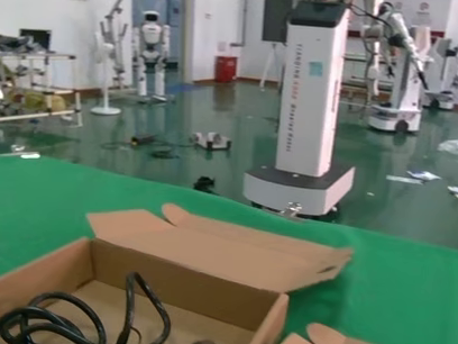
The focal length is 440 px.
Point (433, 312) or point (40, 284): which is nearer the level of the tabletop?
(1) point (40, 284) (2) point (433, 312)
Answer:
2
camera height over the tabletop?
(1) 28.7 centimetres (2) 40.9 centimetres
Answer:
1
